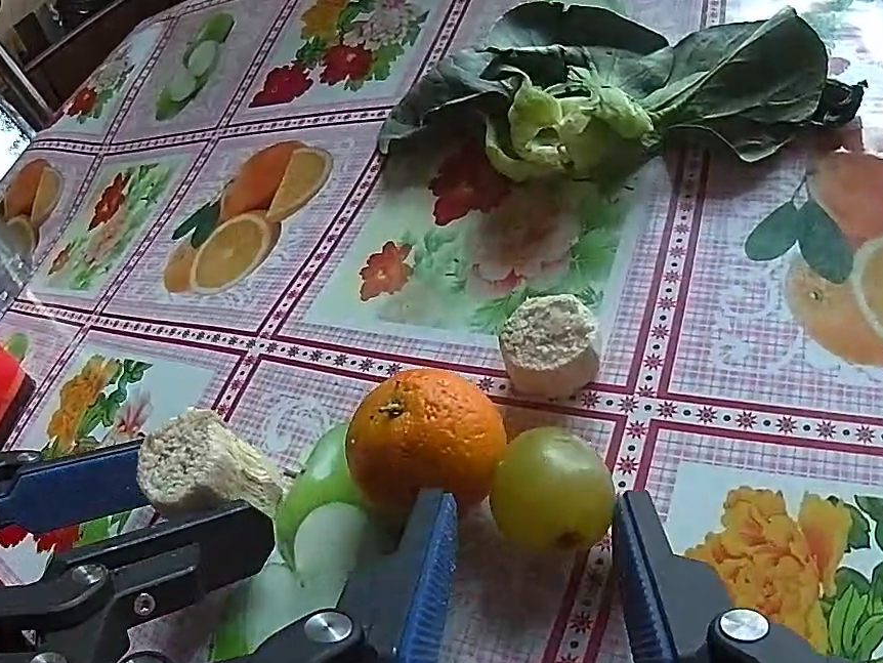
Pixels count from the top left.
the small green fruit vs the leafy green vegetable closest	The small green fruit
